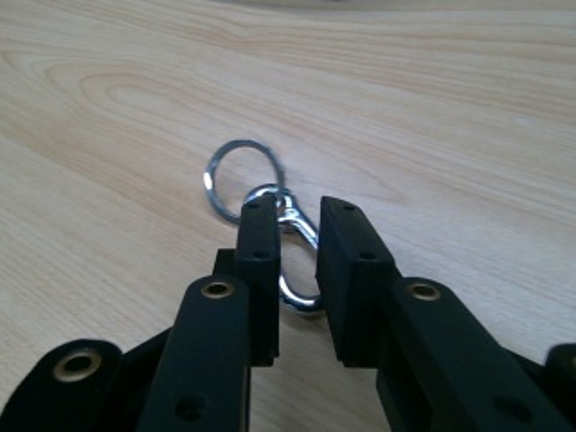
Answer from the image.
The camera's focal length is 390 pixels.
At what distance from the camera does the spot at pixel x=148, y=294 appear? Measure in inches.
5.1 in.

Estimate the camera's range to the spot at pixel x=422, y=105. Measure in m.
0.154 m.

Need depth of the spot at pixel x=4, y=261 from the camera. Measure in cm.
14.6 cm.

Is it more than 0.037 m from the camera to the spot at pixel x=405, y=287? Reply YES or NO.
YES.

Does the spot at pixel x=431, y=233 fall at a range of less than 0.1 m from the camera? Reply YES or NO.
NO.

